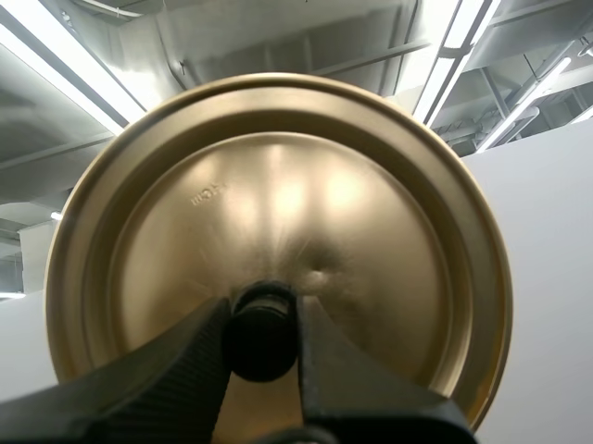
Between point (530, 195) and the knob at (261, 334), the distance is 1.6 ft.
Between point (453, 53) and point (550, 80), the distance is 5.6 ft.
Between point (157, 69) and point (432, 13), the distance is 5.4 ft.
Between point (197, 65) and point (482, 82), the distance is 9.8 ft.
